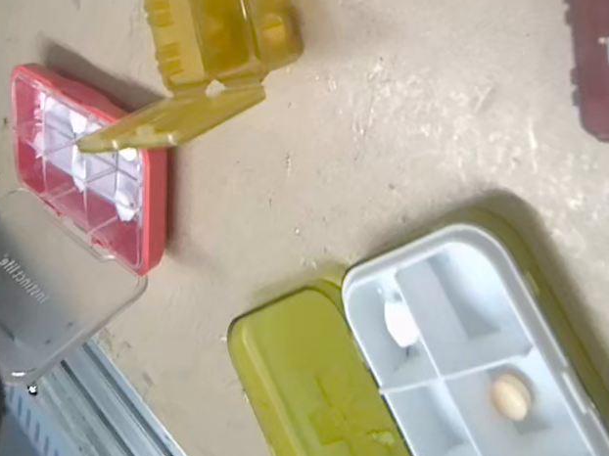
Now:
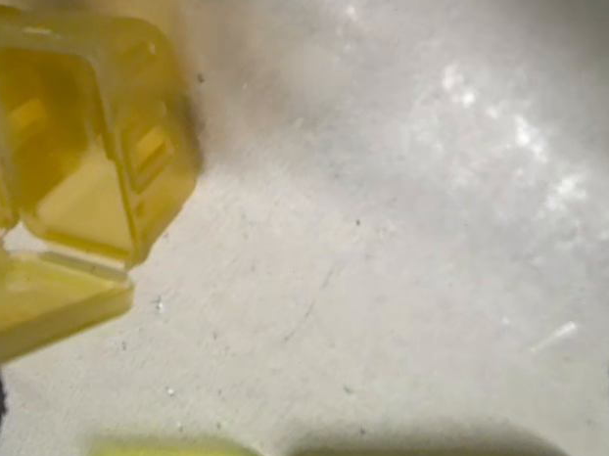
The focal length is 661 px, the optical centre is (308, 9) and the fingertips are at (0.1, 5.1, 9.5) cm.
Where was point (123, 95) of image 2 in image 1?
out of view
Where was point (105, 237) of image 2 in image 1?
[250, 70]
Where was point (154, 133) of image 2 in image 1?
[274, 14]
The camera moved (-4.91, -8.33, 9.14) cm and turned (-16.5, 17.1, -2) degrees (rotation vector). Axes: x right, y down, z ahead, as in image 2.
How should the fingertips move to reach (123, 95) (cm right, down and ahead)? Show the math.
Match in image 1: out of view, so can't triangulate
Depth by eye ≈ 10.8 cm
Right of the camera = (x - centre x) · depth / focal length = (123 - 308) · 10.8 / 661 = -3.0 cm
Down from the camera = (y - centre y) · depth / focal length = (95 - 9) · 10.8 / 661 = 1.4 cm
Offset = (right, down, depth) - fingertips = (-3.0, 1.4, 10.8) - (0.1, 5.1, 9.5) = (-3.1, -3.7, 1.3) cm
Between the fingers? no
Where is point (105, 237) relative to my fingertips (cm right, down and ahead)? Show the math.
Match in image 1: (250, 70)
Lens distortion: small
Corrected for the turn = (250, 70) rotated by (16.5, -17.1, 2) degrees = (36, -132)
Shift in y = -132 - 237 = -369 px
Pixels from centre = -132 - 9 = -141 px
Depth = (focal length · move down - pixels from centre · move ahead) / shift = (661 · (-8.33) - (-141) · 9.14) / (-369) = (-5506.13 - (-1288.74)) / (-369) = -4217.39 / (-369) = 11.4 cm
Right of the camera ≈ -3.5 cm
Down from the camera ≈ 3.7 cm
Offset = (right, down, depth) - fingertips = (-3.5, 3.7, 11.4) - (0.1, 5.1, 9.5) = (-3.6, -1.4, 1.9) cm
Between the fingers? no
